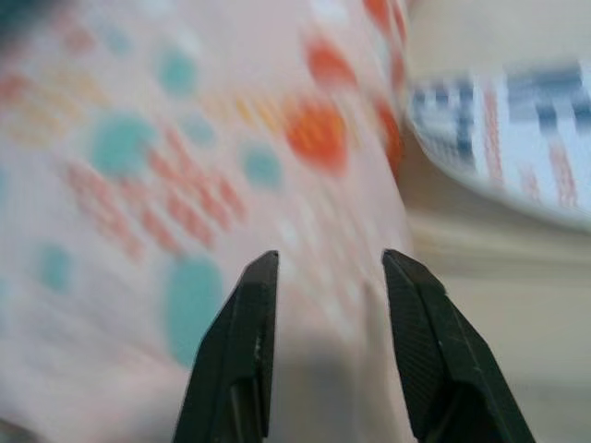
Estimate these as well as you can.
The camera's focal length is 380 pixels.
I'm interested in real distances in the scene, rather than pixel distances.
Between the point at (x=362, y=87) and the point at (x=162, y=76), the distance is 0.092 m.
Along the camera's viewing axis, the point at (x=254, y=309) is 0.080 m out.
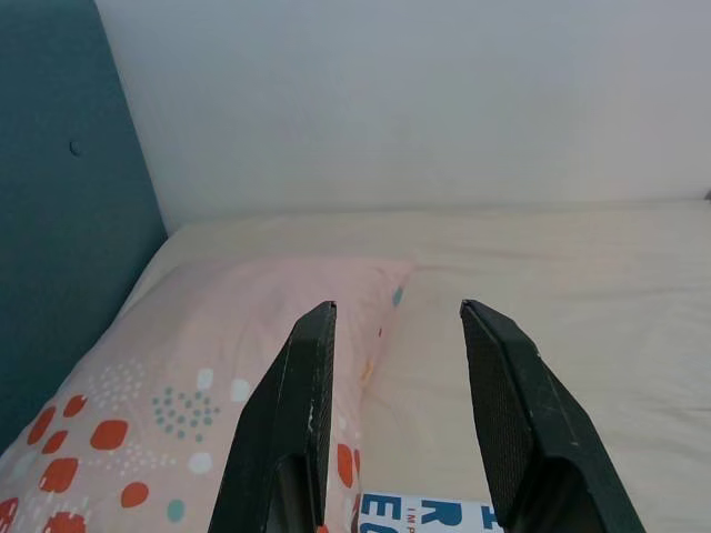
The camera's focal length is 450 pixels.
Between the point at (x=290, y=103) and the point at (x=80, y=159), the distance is 0.385 m.
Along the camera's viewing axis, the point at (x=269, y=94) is 0.868 m out.
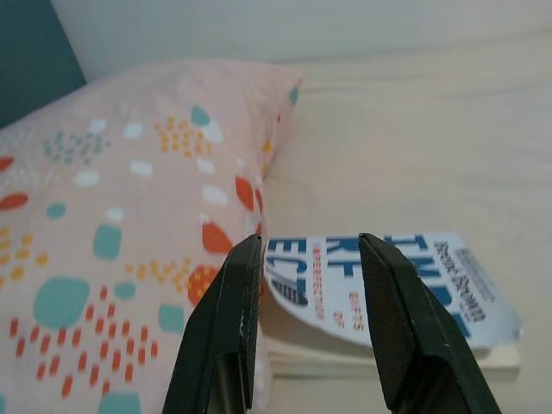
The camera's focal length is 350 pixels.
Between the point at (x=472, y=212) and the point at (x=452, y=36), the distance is 0.706 m.
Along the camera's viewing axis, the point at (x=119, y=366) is 0.187 m out.
